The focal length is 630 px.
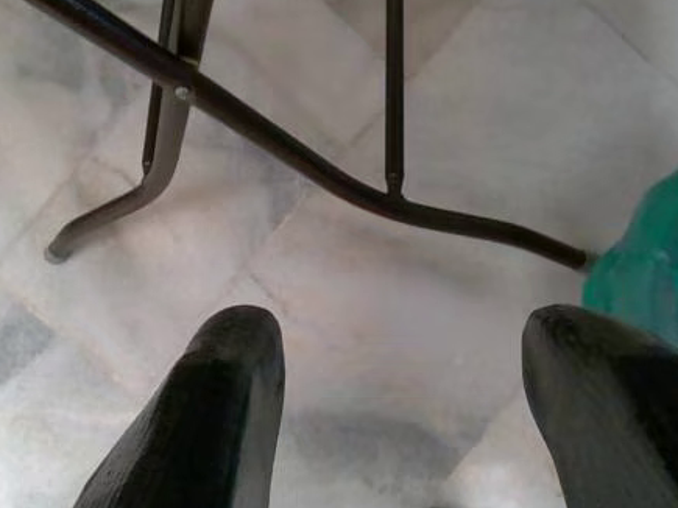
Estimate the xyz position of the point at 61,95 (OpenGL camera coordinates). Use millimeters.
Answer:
(-381, 216, -870)

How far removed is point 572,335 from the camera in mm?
85

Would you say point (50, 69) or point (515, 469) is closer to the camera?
point (515, 469)

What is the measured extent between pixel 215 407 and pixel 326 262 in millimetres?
656

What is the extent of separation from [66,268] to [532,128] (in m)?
0.582

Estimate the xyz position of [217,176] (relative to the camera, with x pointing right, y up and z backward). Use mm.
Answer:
(-150, 93, -780)

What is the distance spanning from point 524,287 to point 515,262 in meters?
0.029

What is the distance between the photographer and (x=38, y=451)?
70.7 centimetres

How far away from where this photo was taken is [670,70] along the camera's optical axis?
732 millimetres

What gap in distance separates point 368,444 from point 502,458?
0.135 m

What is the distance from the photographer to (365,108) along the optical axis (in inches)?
30.45

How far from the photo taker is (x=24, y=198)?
82.5 centimetres

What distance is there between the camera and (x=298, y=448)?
66.0cm

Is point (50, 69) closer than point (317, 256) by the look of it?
No

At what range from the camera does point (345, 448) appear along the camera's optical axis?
2.140ft

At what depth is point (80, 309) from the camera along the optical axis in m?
0.755

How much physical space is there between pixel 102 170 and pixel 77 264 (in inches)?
5.02

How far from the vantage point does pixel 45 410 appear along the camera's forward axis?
2.365ft

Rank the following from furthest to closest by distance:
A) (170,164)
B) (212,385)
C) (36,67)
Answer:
(36,67) > (170,164) > (212,385)

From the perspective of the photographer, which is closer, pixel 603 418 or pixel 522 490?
pixel 603 418

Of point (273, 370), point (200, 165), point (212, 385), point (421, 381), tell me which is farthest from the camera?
point (200, 165)

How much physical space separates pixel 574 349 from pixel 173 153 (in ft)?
1.671

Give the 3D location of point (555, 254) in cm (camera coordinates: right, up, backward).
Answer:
(21.3, -0.2, -63.0)
